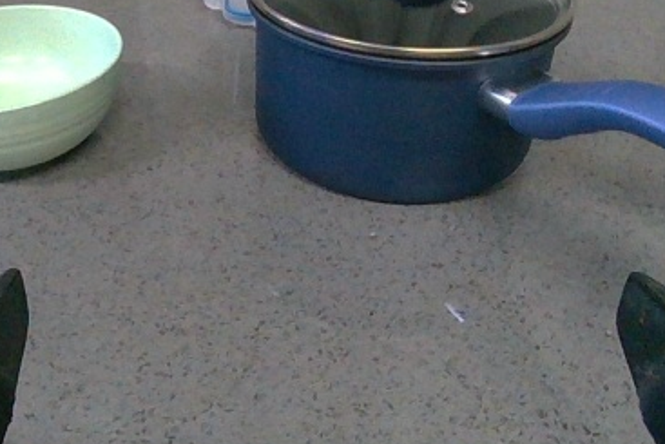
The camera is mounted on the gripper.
Relative to the gripper, how far over to the left or right is the green bowl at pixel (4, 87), in inches? Format: JSON Use signs: + is right.
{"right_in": -6.2}

How far forward is the green bowl, measured from the fingertips along where the gripper points, in inches? Format: JSON
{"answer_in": 12.5}

